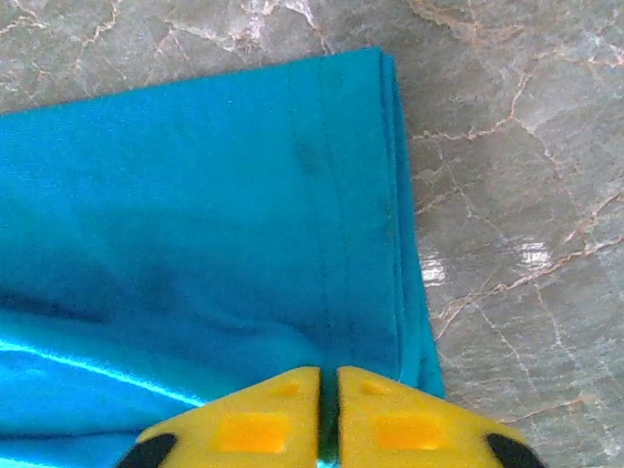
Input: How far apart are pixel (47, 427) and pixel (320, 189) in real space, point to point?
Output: 14.8 centimetres
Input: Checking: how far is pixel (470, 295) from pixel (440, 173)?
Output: 3.7 centimetres
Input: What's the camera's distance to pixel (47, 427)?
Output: 17.0 centimetres
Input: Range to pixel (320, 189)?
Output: 10.6 centimetres
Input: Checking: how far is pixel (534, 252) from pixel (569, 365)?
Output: 4.0 centimetres
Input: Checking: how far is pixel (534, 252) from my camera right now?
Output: 11.0 centimetres
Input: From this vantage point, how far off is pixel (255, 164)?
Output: 10.7 centimetres
